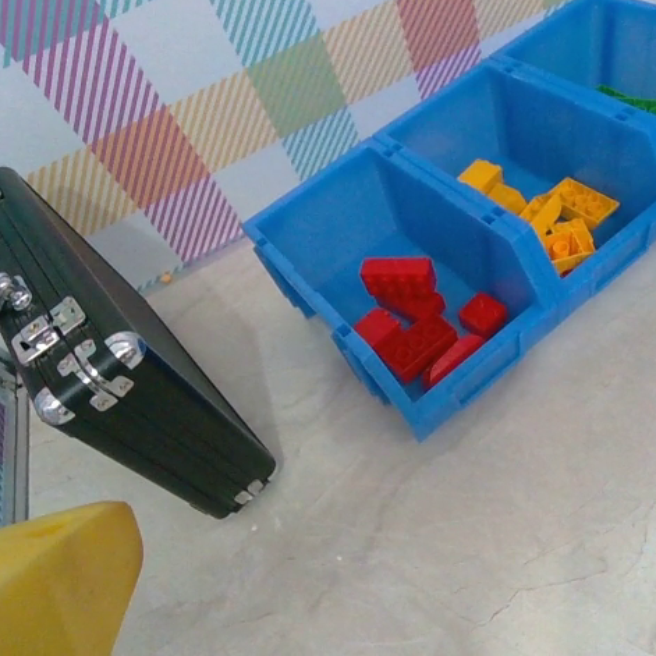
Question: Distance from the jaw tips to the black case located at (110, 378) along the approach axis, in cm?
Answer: Around 18.6 centimeters to go.

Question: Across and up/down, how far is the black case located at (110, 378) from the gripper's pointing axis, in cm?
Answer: Go 16.2 centimeters to the left and 8.4 centimeters down.

